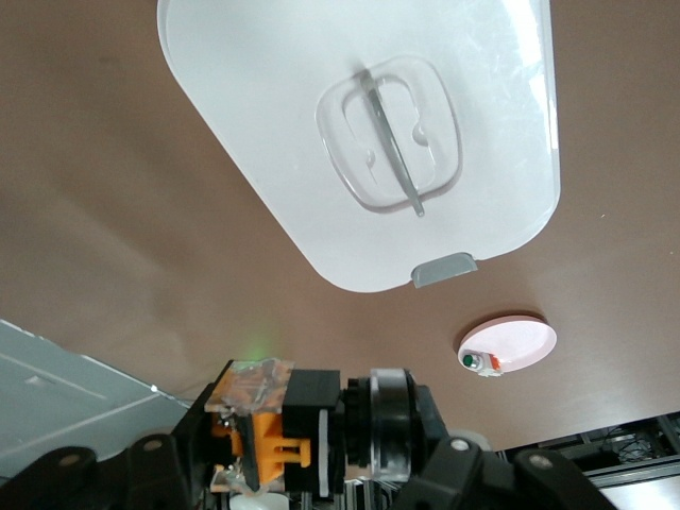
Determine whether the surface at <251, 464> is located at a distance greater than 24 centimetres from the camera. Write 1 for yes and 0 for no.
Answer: 0
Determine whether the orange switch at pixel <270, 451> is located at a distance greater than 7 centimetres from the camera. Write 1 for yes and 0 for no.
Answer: 1
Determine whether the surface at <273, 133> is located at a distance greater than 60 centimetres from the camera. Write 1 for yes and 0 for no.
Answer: 0
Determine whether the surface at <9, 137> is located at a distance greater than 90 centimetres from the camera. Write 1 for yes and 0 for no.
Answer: 0
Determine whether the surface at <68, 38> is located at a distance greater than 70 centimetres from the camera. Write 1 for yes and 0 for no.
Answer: 0
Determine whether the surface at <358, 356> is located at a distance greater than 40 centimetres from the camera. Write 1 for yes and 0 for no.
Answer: 1
